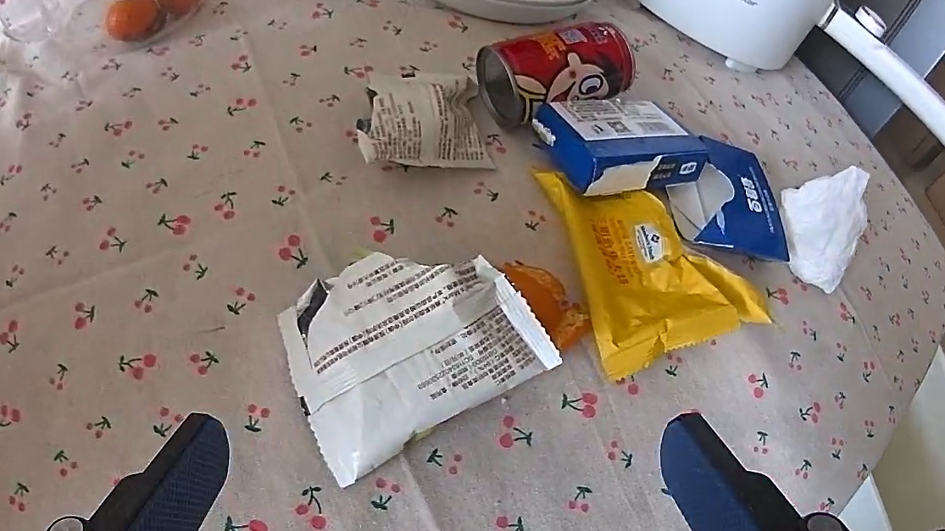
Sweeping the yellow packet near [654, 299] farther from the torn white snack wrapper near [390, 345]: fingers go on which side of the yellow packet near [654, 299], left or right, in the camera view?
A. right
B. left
B.
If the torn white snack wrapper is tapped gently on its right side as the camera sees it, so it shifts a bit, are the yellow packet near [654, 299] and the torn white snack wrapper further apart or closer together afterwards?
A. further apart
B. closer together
A.
